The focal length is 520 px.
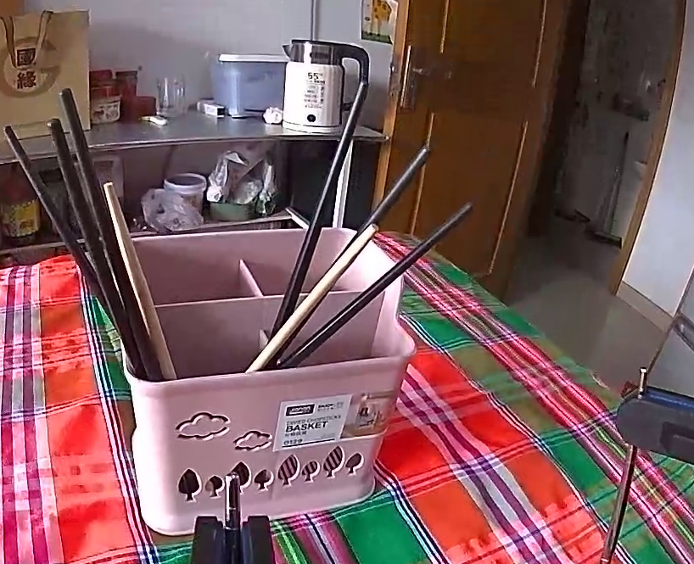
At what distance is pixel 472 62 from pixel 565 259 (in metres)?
1.95

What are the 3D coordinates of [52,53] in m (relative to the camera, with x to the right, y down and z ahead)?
(-0.644, -0.585, 1.015)

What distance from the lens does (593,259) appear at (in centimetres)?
327.5

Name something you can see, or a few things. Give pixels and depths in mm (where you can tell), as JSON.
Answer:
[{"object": "wooden door", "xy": [478, 57], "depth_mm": 1471}, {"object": "thin metal chopstick", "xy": [232, 506]}, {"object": "white kettle", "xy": [320, 82], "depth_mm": 1220}, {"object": "pink utensil basket", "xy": [268, 435], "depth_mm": 253}, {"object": "steel counter", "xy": [158, 133], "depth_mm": 1148}]

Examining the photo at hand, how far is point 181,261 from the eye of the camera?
0.29m

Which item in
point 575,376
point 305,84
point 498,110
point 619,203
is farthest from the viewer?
point 619,203

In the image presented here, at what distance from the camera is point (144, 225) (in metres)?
1.44

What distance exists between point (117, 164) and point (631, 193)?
143.07 inches

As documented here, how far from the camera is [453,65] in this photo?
1423 mm

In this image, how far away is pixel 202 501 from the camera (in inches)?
10.20

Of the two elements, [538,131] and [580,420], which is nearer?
[580,420]

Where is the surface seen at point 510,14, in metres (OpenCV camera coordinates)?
(0.559, -0.878, 1.477)

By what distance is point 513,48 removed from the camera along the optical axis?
1549 millimetres

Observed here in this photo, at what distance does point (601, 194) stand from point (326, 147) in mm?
2975

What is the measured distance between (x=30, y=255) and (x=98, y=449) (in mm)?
1268

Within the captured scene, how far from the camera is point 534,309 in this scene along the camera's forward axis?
2325 mm

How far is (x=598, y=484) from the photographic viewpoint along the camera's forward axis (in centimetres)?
35.5

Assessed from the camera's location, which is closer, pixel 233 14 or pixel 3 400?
pixel 3 400
